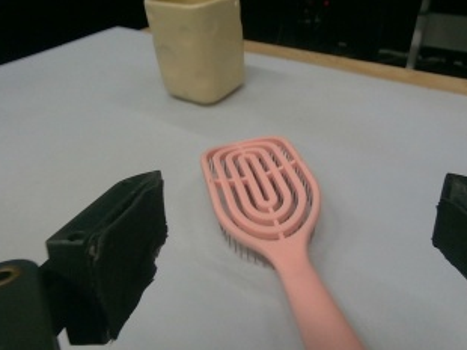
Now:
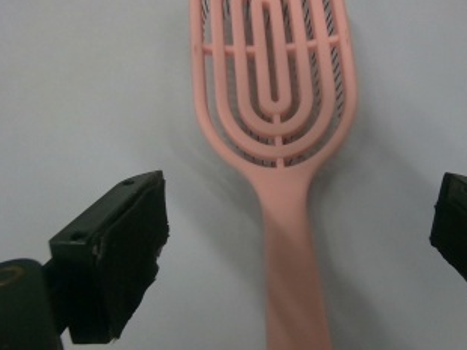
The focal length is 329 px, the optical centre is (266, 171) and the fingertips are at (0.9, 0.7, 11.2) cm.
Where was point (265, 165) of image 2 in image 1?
[271, 239]
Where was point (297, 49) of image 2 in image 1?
[272, 172]
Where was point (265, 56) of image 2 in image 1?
[254, 180]
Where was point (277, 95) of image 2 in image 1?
[267, 197]
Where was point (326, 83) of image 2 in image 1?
[296, 184]
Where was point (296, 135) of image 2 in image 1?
[286, 218]
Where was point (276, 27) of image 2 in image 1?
[256, 166]
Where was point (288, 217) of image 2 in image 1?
[298, 269]
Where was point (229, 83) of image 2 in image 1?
[235, 197]
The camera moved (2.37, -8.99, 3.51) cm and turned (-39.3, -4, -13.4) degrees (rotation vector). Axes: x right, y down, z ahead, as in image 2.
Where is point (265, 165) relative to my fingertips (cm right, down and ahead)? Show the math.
In image 1: (271, 239)
Lens distortion: small
Without the rotation = (271, 239) rotated by (39.3, 4, 13.4) degrees = (308, 3)
Shift in y = 3 − 165 = -162 px
Pixels from centre = 3 − 171 = -168 px
Depth = (focal length × move down − pixels from centre × move ahead) / shift = (329 × (-8.99) − (-168) × 3.51) / (-162) = (-2957.71 − (-589.68)) / (-162) = -2368.03 / (-162) = 14.6 cm
Right of the camera = (x − centre x) × depth / focal length = (265 − 266) × 14.6 / 329 = 0.0 cm
Down from the camera = (y − centre y) × depth / focal length = (165 − 171) × 14.6 / 329 = -0.3 cm
From the fingertips = (right, down, depth) − fingertips = (0.0, -0.3, 14.6) − (0.9, 0.7, 11.2) = (-0.9, -1.0, 3.4) cm
Between the fingers? no
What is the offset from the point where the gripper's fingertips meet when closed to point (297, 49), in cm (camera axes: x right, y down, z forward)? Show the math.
In image 1: (272, 172)
Lens distortion: small
Without the rotation = (272, 172) rotated by (39.3, 4, 13.4) degrees = (333, -89)
Shift in y = -89 − 49 = -138 px
Pixels from centre = -89 − 171 = -260 px
Depth = (focal length × move down − pixels from centre × move ahead) / shift = (329 × (-8.99) − (-260) × 3.51) / (-138) = (-2957.71 − (-912.6)) / (-138) = -2045.11 / (-138) = 14.8 cm
Right of the camera = (x − centre x) × depth / focal length = (297 − 266) × 14.8 / 329 = 1.4 cm
Down from the camera = (y − centre y) × depth / focal length = (49 − 171) × 14.8 / 329 = -5.5 cm
From the fingertips = (right, down, depth) − fingertips = (1.4, -5.5, 14.8) − (0.9, 0.7, 11.2) = (0.5, -6.2, 3.6) cm
Between the fingers? no
